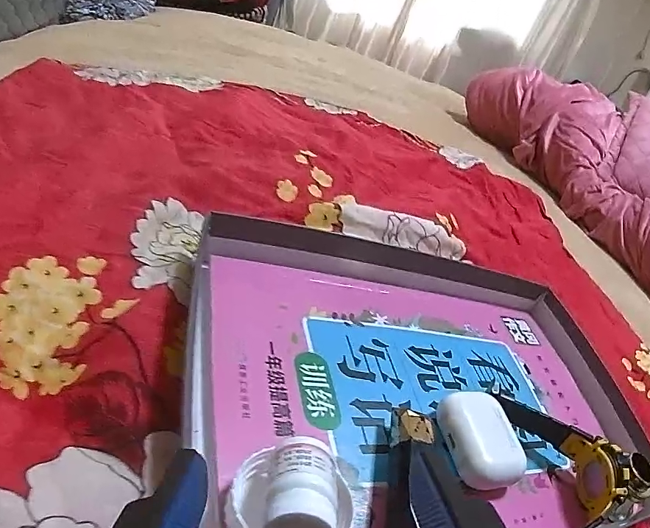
is the surface at (315, 60) behind the surface at (319, 460) depth-wise
Reply YES or NO.
YES.
The surface at (191, 208) closer than the surface at (25, 112)? Reply YES or NO.
YES.
Please determine whether the surface at (633, 383) is closer to the camera than the surface at (649, 498). Reply YES or NO.
NO.
